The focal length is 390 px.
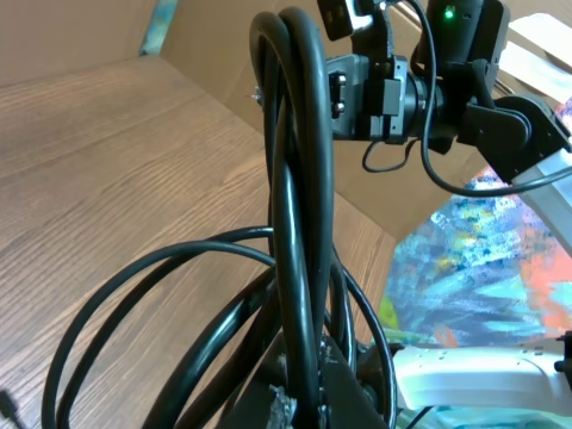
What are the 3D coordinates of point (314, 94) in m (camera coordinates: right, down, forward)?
(0.006, -0.023, 0.075)

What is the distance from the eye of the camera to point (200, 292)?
24.61 inches

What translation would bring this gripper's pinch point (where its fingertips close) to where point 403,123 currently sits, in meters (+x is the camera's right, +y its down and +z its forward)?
(0.092, -0.109, 0.220)

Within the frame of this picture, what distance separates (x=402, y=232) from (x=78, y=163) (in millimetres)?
755

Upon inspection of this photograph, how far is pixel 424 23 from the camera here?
326 mm

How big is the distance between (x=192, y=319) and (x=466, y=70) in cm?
48.5

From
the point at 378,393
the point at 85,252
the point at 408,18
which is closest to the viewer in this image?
the point at 378,393

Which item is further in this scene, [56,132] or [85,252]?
[56,132]

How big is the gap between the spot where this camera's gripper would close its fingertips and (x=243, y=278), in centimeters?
60.3

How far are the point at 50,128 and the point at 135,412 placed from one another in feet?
1.637

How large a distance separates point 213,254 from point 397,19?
0.595m

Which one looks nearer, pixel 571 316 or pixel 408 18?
pixel 408 18

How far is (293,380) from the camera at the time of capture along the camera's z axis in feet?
0.236

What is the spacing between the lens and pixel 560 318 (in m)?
0.990

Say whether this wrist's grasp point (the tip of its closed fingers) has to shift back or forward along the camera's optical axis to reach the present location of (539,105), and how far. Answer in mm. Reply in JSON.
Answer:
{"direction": "forward", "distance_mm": 202}

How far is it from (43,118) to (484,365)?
77.4 centimetres

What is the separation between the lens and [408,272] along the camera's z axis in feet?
3.570

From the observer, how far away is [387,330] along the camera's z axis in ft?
4.018

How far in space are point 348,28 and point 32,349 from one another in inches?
19.18

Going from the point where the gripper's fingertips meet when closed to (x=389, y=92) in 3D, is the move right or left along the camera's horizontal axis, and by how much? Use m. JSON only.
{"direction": "right", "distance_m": 0.074}

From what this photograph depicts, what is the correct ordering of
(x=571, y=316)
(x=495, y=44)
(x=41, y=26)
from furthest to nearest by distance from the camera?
(x=571, y=316) → (x=41, y=26) → (x=495, y=44)

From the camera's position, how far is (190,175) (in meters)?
0.790

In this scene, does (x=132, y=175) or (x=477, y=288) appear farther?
(x=477, y=288)

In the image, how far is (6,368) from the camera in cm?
44.2

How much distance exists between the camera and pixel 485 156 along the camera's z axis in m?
0.323

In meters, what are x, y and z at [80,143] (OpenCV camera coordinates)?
(-0.360, -0.124, 0.701)

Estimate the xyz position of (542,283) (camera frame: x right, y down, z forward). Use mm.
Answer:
(669, 179, 960)
